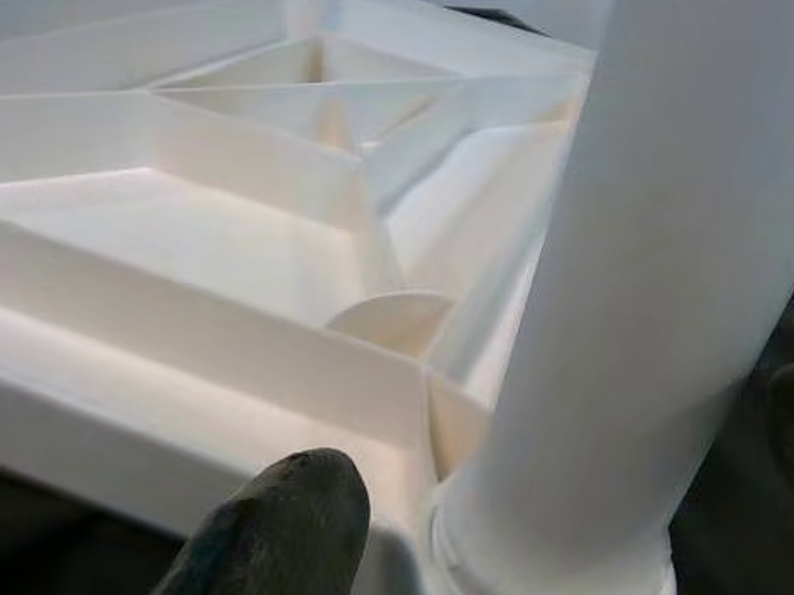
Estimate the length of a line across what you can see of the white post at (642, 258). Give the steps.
Physical size ≈ 3.1 cm
Edges: (554, 218), (776, 319)
Apparent size = √((776 - 554)² + (319 - 218)²) = 244 px
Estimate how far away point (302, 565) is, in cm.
7.4
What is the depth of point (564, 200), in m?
0.09
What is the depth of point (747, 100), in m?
0.07
